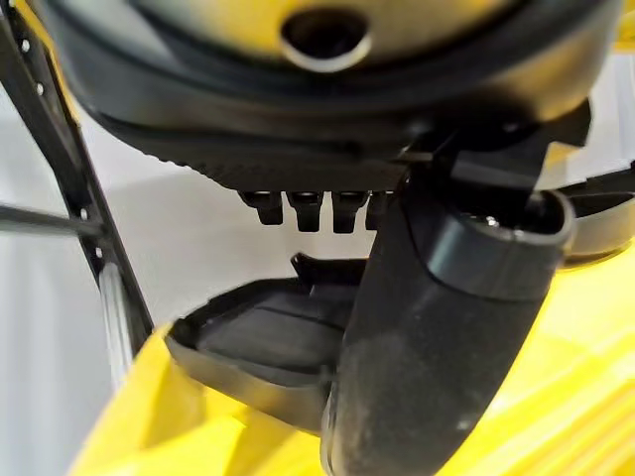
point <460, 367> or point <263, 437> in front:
point <460, 367>
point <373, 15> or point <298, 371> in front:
point <373, 15>
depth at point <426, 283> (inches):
2.3
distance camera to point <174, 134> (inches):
2.2
